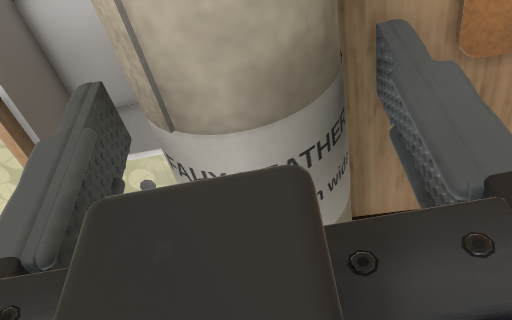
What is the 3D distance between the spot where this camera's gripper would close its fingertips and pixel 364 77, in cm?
6.5

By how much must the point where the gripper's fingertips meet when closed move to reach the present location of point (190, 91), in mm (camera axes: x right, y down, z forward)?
(-12, 9, -44)

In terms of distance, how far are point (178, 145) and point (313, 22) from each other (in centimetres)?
5.3

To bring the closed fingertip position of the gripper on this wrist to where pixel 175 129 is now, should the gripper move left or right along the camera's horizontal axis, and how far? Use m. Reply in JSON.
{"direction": "left", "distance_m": 0.019}

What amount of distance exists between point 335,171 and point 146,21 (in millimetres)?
81

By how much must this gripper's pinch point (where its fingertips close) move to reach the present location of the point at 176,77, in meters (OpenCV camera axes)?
(-0.016, 0.006, -0.046)

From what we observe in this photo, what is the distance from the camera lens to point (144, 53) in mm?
109

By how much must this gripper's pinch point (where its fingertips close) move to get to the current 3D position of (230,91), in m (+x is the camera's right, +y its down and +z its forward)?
(-0.002, 0.009, -0.045)

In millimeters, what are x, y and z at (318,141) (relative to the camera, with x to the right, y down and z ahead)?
(19, -6, 134)

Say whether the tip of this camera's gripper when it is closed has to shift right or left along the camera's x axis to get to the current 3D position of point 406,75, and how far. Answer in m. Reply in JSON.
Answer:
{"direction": "right", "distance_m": 0.046}

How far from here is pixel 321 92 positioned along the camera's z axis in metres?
0.125

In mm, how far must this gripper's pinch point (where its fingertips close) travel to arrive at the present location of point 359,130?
81

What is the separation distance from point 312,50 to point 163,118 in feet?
0.149

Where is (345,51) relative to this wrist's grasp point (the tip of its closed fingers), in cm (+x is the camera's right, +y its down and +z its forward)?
(4.3, -1.9, 2.7)

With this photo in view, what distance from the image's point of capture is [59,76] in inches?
29.05

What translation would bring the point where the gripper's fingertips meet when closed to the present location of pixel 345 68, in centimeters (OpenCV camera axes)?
(4.4, -1.3, 3.2)

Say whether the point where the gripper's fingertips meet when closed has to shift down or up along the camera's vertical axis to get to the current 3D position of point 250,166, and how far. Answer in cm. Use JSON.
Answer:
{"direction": "down", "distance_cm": 2.9}

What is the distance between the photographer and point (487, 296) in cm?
6.1

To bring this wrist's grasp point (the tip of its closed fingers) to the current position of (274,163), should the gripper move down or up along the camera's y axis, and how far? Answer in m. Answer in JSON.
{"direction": "down", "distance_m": 0.028}

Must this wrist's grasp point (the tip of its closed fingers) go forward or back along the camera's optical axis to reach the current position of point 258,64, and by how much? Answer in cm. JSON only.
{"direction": "back", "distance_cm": 4.8}
